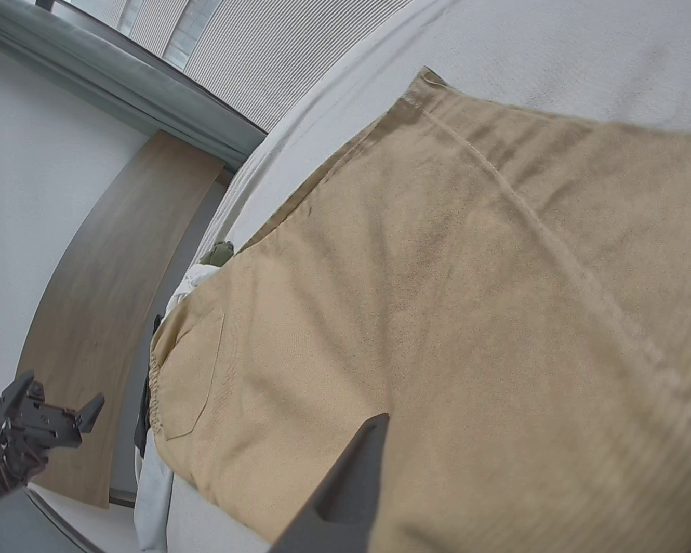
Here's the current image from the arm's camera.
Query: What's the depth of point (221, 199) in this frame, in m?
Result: 1.261 meters.
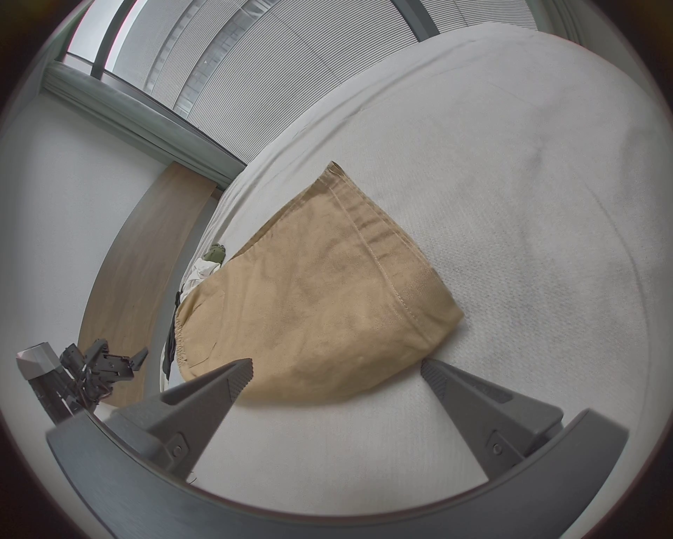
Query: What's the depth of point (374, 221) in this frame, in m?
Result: 0.146 meters.
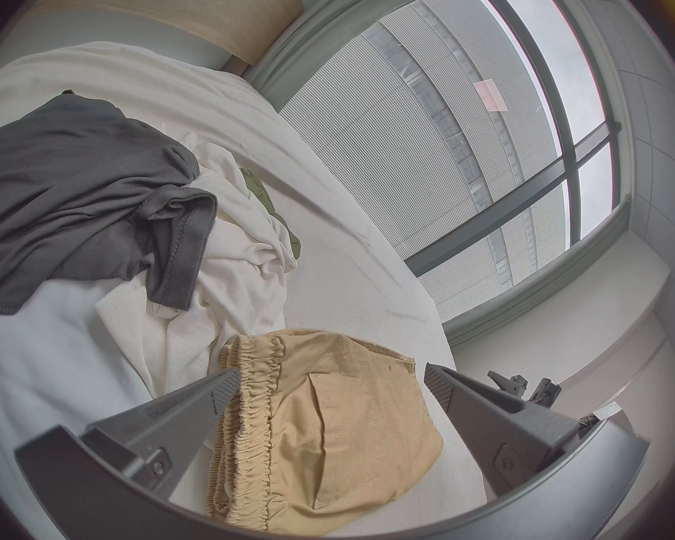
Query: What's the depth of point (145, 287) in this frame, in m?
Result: 0.091 meters.
